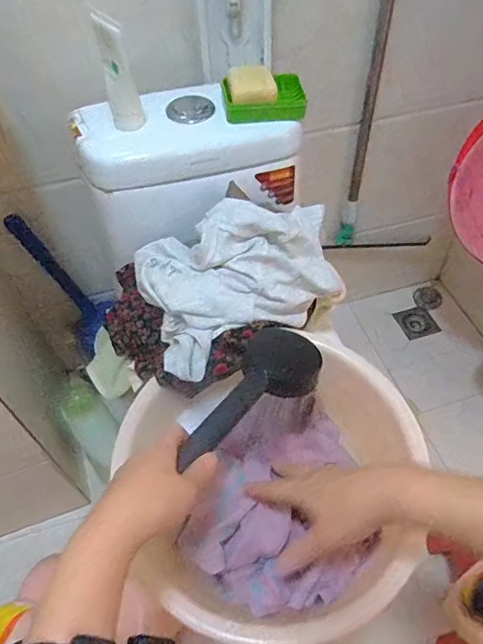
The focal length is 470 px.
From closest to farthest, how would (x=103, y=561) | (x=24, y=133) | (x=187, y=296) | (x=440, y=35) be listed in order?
(x=103, y=561)
(x=187, y=296)
(x=24, y=133)
(x=440, y=35)

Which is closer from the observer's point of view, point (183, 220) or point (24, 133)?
point (183, 220)

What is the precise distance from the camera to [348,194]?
107.4 centimetres

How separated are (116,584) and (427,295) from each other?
4.335 feet

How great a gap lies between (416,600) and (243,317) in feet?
2.524

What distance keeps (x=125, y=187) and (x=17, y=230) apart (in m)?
0.319

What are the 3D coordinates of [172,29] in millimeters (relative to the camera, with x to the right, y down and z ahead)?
(-105, -447, 724)

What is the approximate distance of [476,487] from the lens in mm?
351

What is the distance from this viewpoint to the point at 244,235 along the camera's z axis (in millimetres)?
612

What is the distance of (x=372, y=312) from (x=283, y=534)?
94.5 cm

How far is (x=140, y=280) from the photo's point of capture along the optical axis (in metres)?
0.643

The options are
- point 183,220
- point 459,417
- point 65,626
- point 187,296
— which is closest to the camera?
point 65,626

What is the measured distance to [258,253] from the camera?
61.6cm

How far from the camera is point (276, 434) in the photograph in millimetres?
592

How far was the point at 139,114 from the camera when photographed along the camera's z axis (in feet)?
2.083

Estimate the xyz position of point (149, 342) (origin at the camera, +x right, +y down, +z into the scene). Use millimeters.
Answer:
(-132, 30, 676)

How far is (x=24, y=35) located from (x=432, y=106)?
2.550 feet

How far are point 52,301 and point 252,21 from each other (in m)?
0.676

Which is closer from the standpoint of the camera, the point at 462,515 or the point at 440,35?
the point at 462,515

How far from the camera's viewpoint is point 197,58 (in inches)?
29.43

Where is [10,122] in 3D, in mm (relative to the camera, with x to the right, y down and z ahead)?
(-374, -323, 767)

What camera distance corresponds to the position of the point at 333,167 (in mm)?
1043

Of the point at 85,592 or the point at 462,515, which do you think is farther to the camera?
the point at 462,515
